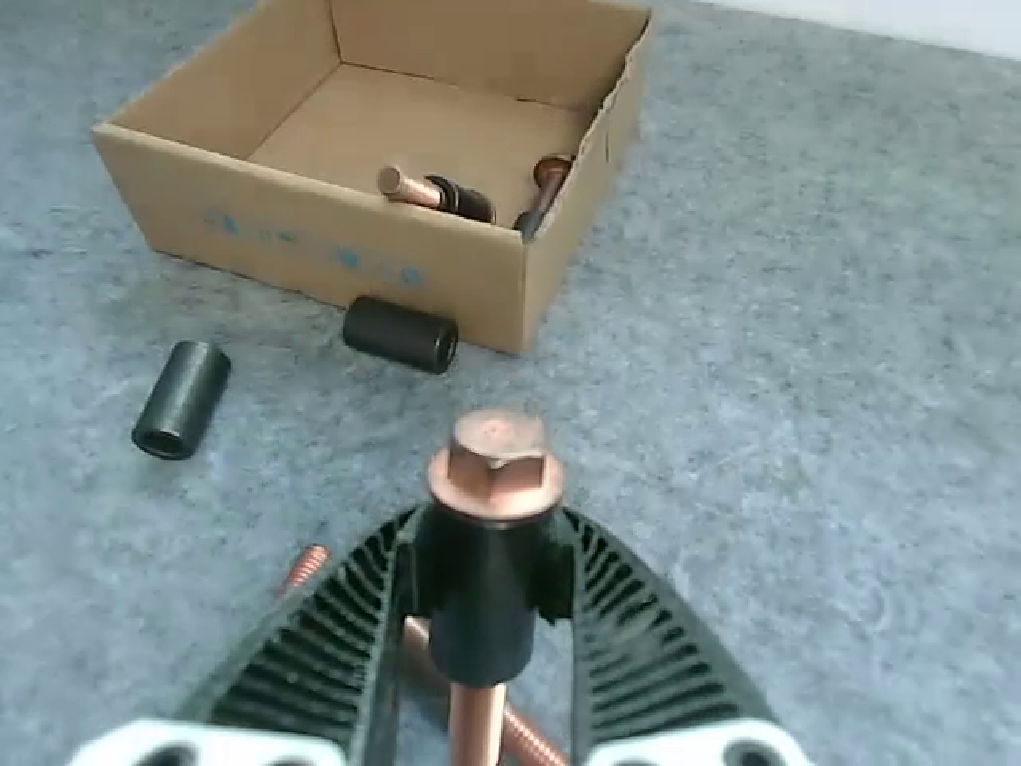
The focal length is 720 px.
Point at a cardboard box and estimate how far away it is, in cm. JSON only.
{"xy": [321, 240], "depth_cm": 23.0}
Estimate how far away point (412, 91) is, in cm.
33.9
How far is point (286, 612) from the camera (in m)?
0.092
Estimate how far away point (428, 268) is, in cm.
22.2
